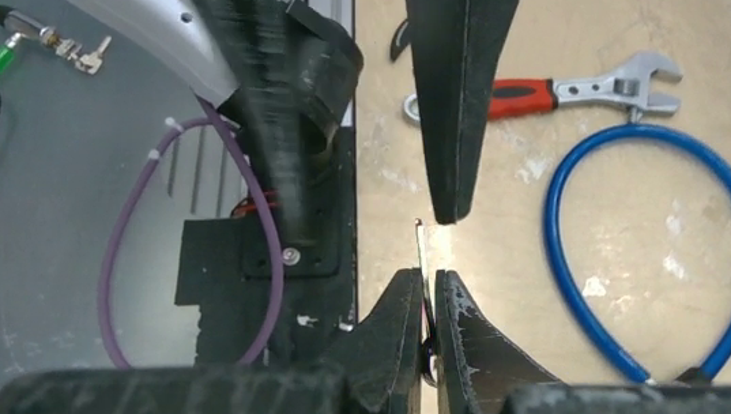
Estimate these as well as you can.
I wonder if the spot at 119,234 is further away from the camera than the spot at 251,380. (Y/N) Y
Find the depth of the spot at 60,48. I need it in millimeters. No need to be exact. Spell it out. Five hundred twenty-nine millimetres
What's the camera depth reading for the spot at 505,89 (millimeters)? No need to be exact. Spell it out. Four hundred ninety-seven millimetres
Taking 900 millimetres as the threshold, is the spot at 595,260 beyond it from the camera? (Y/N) N
